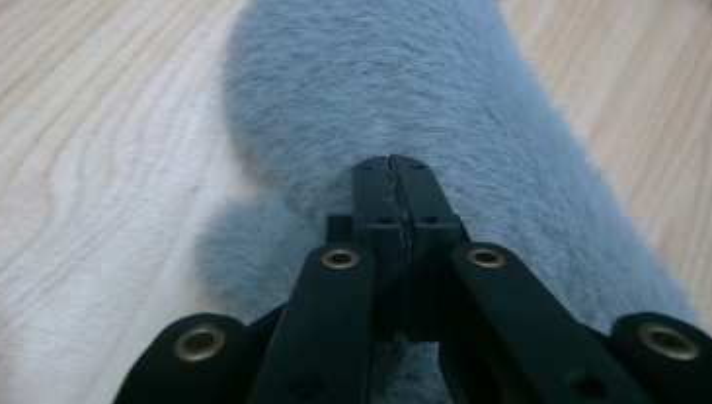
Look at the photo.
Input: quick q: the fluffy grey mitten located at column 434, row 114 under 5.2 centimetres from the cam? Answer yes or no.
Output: No
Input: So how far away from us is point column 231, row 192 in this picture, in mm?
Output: About 119 millimetres
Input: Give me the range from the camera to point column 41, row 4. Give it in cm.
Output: About 13.2 centimetres
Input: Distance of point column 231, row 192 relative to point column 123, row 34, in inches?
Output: About 2.5 inches
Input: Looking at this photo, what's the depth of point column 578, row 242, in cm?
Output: About 11.9 centimetres
